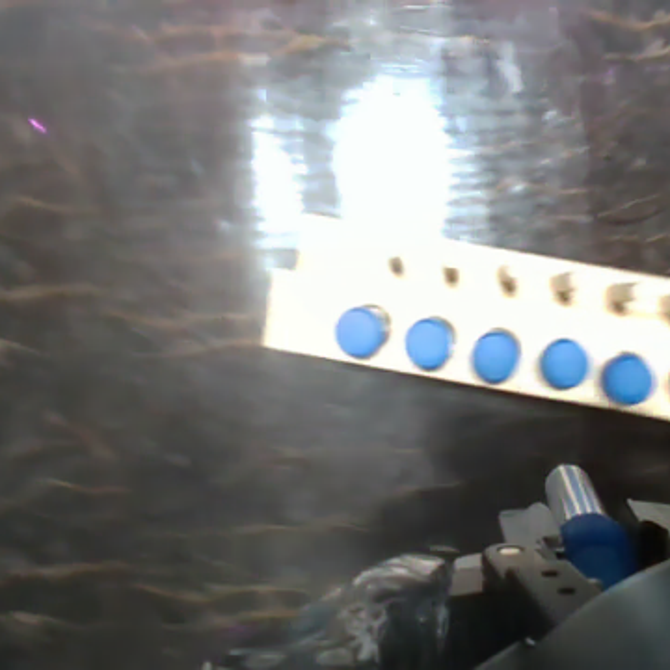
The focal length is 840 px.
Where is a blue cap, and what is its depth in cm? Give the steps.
Location: (626, 380)
Edge pixels: (604, 392), (649, 369)
Size in pixels = √((649 − 604)² + (392 − 369)²) = 51 px
True size ≈ 2.1 cm
Depth = focal length × true size / size in pixels = 840 × 2.1 / 51 = 34.6 cm
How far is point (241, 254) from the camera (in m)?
0.45
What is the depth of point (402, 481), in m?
0.46
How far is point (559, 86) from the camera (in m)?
0.45
